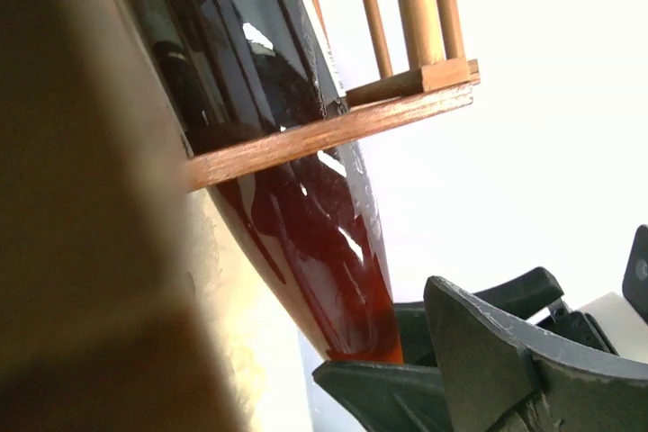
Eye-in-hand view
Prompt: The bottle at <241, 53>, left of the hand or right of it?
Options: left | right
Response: left

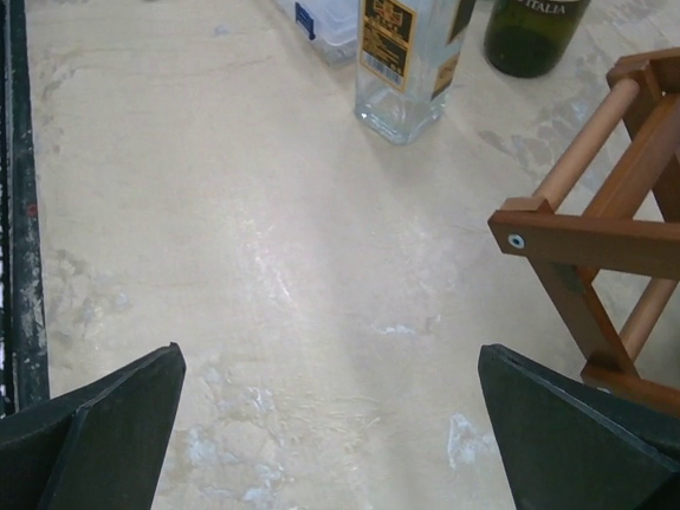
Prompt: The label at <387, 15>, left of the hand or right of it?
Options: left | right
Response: right

